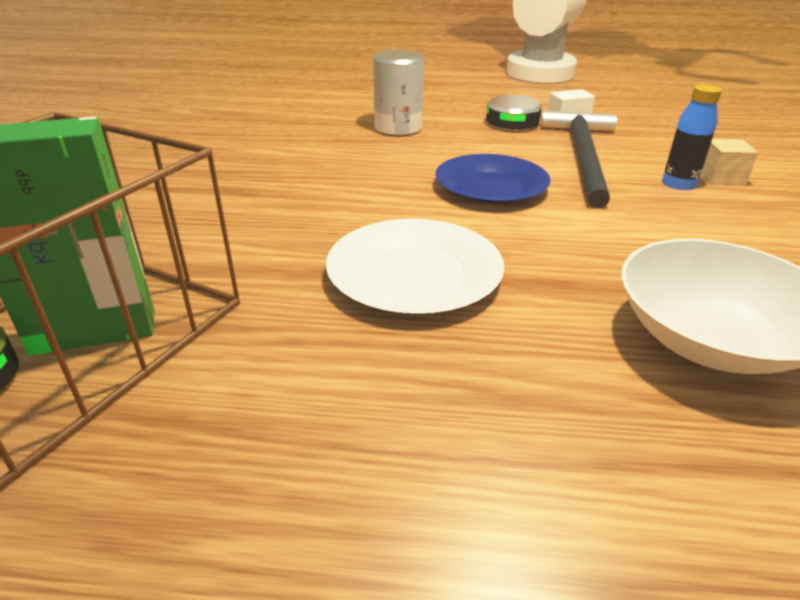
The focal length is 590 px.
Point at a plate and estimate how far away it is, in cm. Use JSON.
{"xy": [415, 265], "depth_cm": 58.3}
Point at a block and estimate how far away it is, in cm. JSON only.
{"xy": [571, 101], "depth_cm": 93.3}
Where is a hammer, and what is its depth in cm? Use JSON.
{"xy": [585, 147], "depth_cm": 79.0}
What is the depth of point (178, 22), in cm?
158.9
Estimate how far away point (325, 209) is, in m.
0.690
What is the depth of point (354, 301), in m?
0.539
